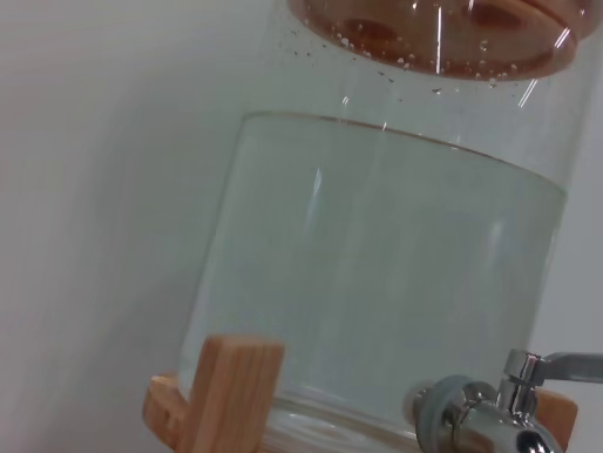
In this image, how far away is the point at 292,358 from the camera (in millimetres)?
277

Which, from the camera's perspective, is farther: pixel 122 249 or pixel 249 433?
pixel 122 249

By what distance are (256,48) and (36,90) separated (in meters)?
0.131

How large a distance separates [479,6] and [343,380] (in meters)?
0.152

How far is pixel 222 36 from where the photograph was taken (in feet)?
1.422

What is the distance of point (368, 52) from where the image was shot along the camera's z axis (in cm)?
28.5

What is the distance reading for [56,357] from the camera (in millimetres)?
417

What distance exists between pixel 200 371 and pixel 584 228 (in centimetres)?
46.0

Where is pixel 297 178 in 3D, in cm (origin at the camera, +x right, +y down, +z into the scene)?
(-0.2, -1.8, 27.6)

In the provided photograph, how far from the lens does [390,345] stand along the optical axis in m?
0.271

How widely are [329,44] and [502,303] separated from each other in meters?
0.124

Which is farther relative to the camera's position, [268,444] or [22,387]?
[22,387]

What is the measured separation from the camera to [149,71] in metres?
0.419

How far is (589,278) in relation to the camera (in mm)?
615

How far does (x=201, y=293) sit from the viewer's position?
31.5 centimetres

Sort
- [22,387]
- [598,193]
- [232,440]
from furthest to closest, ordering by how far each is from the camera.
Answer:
[598,193], [22,387], [232,440]

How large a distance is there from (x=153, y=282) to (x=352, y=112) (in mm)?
208

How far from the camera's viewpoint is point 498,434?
0.809ft

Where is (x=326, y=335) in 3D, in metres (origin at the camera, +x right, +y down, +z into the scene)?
(0.010, 0.041, 0.273)

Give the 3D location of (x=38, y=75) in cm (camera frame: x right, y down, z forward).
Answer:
(-14.7, -8.4, 39.8)

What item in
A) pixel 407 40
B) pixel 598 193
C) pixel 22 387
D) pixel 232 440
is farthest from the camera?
pixel 598 193

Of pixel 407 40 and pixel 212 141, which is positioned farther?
pixel 212 141

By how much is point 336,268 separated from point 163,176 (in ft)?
0.623
